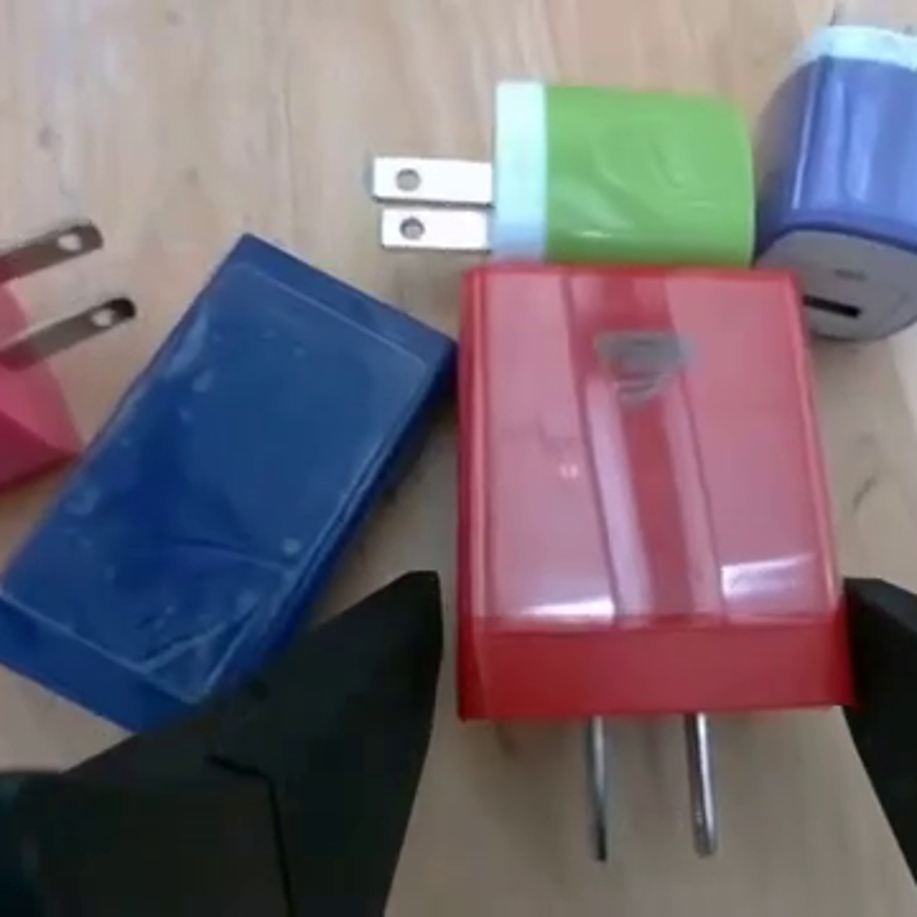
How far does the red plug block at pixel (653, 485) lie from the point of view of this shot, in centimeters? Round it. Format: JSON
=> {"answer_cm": 9}
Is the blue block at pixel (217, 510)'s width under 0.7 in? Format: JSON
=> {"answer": false}
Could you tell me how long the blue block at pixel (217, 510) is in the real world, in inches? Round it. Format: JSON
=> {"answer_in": 2}
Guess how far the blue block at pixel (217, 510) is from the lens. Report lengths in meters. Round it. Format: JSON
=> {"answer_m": 0.10}
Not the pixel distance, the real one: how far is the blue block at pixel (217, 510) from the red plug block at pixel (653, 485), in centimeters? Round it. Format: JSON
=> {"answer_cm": 5}
